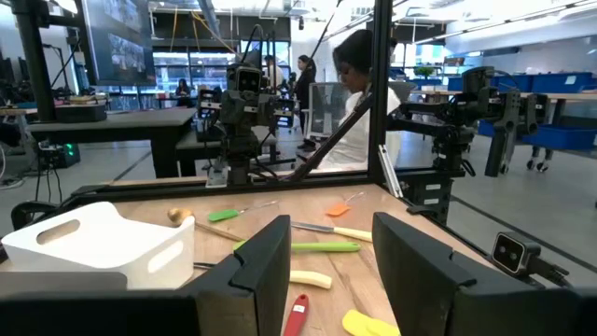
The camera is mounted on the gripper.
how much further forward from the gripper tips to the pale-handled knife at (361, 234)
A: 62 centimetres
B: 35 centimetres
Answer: B
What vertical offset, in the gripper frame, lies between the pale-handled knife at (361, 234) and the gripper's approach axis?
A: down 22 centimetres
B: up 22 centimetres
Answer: A
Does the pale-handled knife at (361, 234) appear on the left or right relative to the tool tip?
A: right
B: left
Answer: A
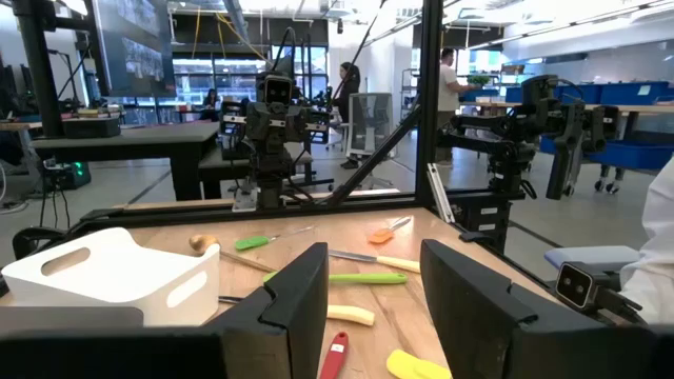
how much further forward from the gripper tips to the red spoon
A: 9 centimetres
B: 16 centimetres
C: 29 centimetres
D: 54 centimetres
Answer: B
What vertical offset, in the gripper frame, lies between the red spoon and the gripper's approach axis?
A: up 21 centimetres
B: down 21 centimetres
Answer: B
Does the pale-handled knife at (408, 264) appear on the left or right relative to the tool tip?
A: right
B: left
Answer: A
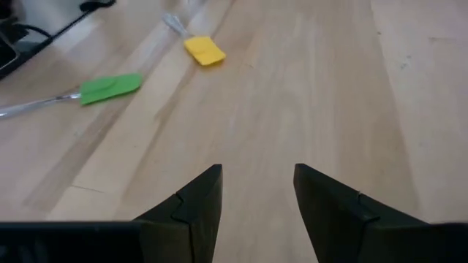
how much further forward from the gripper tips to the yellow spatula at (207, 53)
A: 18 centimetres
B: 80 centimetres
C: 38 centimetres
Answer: A
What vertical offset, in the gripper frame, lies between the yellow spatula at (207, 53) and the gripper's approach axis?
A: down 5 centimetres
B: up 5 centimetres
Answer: B
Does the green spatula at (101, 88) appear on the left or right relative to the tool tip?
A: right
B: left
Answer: B
